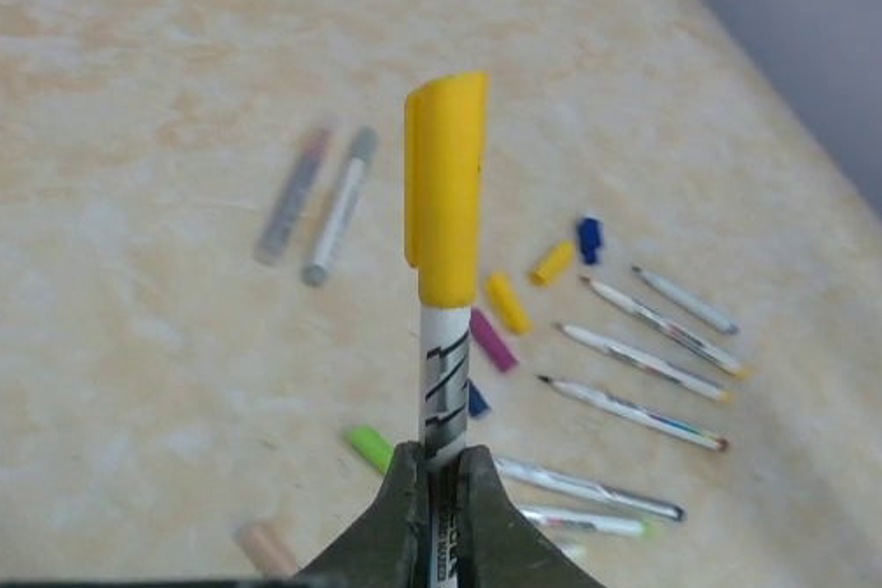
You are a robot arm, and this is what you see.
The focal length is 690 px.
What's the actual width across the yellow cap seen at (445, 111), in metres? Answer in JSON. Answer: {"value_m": 0.013}
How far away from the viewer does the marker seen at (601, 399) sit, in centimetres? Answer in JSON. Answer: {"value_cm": 41.4}
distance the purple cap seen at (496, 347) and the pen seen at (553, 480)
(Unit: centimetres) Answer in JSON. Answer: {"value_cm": 8.3}
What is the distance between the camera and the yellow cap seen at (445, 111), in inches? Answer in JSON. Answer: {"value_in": 4.5}
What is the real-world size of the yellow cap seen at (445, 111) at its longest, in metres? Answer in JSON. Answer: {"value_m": 0.040}
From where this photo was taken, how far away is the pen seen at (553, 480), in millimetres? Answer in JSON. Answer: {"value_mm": 376}
